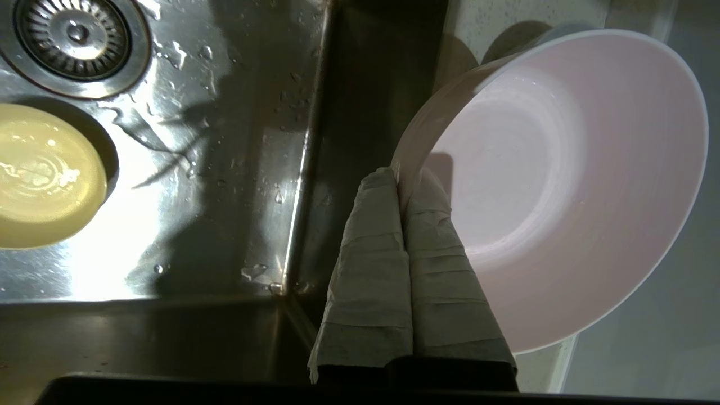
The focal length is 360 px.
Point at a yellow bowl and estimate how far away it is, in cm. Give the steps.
Pixel: (39, 178)
Edge pixels: (53, 115), (53, 243)
Apparent size = 243 - 115 = 128 px
True size ≈ 12.2 cm
Depth = focal length * true size / apparent size = 360 * 12.2 / 128 = 34.3 cm
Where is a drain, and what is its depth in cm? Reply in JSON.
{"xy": [73, 41], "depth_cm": 33.6}
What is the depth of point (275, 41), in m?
0.410
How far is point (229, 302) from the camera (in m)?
0.442
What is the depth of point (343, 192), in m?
0.382
